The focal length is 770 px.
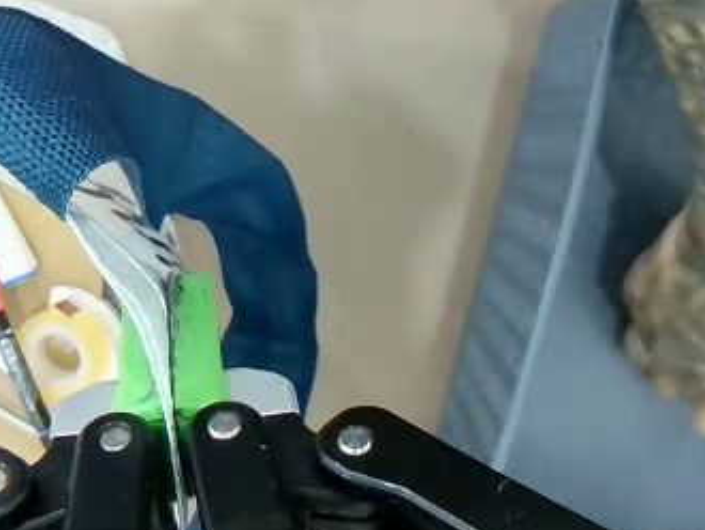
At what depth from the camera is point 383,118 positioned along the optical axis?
12.27 inches

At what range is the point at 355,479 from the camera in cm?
9.9

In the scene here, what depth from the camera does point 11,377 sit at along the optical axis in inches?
11.37

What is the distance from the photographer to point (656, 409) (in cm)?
37.2

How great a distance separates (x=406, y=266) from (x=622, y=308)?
0.113 metres

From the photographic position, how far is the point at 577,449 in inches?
14.88

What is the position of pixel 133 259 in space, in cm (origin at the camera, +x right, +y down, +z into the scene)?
(-3.6, 0.0, 12.6)

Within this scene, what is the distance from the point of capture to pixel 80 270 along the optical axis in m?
0.288

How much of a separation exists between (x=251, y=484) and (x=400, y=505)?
0.75 inches

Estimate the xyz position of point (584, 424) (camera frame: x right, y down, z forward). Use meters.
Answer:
(0.116, 0.082, 0.375)

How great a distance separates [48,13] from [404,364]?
21.3 centimetres

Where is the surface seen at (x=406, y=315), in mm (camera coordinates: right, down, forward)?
(23, 22, 330)

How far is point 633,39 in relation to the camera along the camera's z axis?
1.083ft

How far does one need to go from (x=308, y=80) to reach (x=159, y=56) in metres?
0.063

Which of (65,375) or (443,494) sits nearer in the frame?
(443,494)

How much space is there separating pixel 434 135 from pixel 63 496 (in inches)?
9.59

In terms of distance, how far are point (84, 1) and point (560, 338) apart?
0.266 meters

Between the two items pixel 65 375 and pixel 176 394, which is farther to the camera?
pixel 65 375

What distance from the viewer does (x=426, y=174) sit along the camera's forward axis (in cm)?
31.7

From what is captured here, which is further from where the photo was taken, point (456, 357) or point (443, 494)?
point (456, 357)

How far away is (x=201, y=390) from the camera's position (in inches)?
4.64
